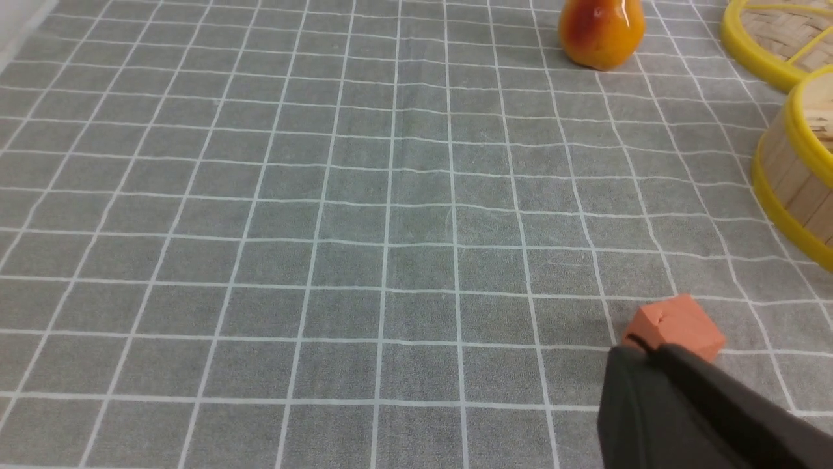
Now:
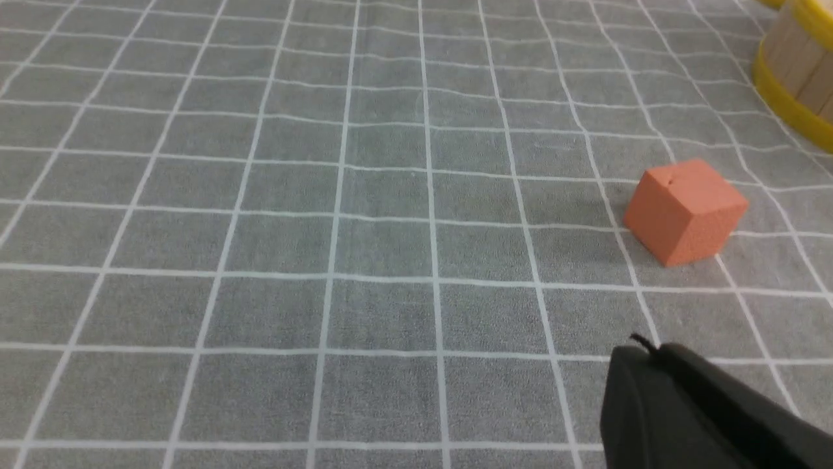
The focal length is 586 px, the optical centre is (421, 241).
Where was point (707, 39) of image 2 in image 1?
[711, 134]
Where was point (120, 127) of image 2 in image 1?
[201, 256]
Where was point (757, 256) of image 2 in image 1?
[738, 375]
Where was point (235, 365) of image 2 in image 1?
out of view
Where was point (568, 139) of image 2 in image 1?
[577, 255]
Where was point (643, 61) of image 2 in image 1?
[650, 163]
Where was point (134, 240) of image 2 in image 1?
[220, 371]
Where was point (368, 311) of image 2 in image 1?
[407, 435]
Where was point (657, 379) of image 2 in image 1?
on the gripper
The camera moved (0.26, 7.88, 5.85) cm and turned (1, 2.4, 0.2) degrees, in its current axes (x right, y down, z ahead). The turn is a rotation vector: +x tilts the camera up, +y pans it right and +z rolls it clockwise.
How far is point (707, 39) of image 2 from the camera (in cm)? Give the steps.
In image 1: (711, 134)
Lens distortion: small
Without the rotation = (711, 134) rotated by (-1, -2.4, -0.2) degrees = (680, 146)
Parallax in y = 146 − 39 = 107 px
Pixels from centre = 146 − 241 = -95 px
Depth = (focal length × move down − pixels from centre × move ahead) ÷ parallax = (586 × 7.88 − (-95) × 5.85) ÷ 107 = (4617.68 − (-555.75)) ÷ 107 = 5173.43 ÷ 107 = 48.3 cm
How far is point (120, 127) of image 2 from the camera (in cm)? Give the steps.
In image 1: (201, 256)
Lens distortion: small
Without the rotation = (201, 256) rotated by (-1, -2.4, -0.2) degrees = (172, 267)
Parallax in y = 267 − 127 = 140 px
Pixels from centre = 267 − 241 = 26 px
Depth = (focal length × move down − pixels from centre × move ahead) ÷ parallax = (586 × 7.88 − 26 × 5.85) ÷ 140 = (4617.68 − 152.1) ÷ 140 = 4465.58 ÷ 140 = 31.9 cm
